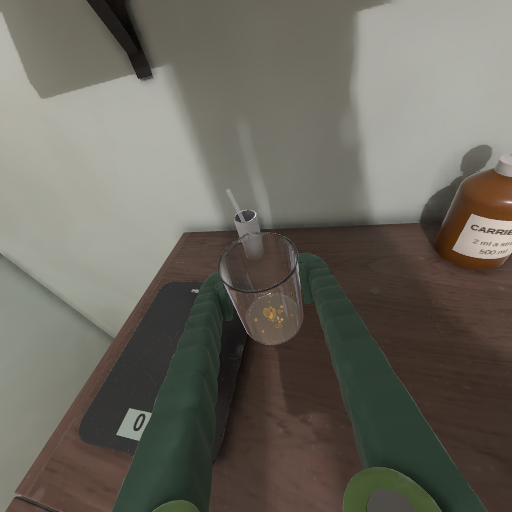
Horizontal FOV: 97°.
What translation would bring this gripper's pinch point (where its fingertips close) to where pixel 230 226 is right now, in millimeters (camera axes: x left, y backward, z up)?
(64, -259, 92)

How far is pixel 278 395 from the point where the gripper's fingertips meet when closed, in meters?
0.129

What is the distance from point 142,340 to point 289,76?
1.334 ft

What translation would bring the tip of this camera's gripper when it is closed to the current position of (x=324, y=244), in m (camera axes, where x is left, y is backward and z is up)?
(-0.116, -0.174, 0.048)

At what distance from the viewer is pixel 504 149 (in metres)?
0.303

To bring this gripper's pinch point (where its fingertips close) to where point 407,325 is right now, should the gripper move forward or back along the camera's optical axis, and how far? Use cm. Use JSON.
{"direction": "forward", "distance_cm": 4.3}

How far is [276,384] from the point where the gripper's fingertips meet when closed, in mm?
123

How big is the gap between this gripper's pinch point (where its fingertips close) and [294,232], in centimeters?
23.8

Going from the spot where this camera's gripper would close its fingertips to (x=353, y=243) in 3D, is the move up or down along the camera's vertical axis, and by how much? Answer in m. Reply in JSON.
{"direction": "up", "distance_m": 0.050}

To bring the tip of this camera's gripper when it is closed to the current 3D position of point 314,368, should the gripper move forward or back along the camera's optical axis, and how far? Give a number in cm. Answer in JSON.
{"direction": "forward", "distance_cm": 2.9}

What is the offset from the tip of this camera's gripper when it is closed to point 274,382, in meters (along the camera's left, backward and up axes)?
(-0.013, -0.027, -0.118)

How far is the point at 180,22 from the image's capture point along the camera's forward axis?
0.275m

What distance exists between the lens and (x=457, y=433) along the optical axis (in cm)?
20.0

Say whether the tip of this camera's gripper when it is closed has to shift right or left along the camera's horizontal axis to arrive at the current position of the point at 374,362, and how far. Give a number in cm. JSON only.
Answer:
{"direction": "right", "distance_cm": 3.5}

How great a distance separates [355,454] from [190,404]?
0.678ft

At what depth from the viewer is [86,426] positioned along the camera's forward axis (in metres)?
0.247

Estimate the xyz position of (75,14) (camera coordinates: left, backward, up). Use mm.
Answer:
(232, -288, 311)

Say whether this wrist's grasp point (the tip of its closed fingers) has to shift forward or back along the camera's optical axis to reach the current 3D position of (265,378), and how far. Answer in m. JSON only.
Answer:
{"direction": "forward", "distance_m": 0.032}

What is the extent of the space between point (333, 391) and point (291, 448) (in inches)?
2.68

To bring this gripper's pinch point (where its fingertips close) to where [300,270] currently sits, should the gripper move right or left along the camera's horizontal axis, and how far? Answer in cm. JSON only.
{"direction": "right", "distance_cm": 3.0}
